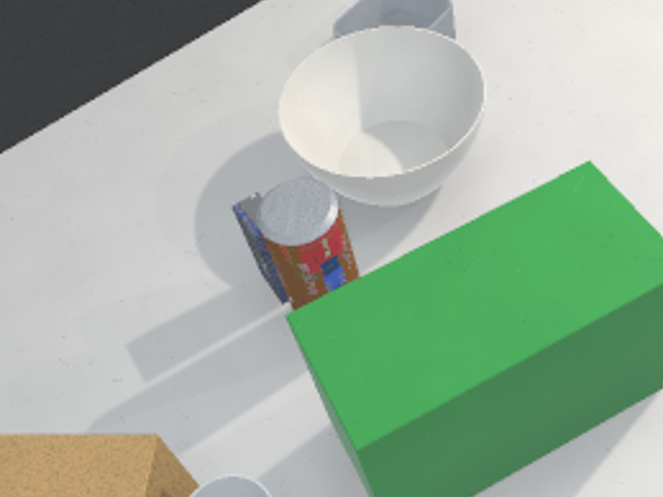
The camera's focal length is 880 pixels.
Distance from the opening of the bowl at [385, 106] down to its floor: 77 millimetres
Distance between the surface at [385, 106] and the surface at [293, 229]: 252 millimetres
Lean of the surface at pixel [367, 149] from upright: 90 deg
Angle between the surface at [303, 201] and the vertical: 90 deg
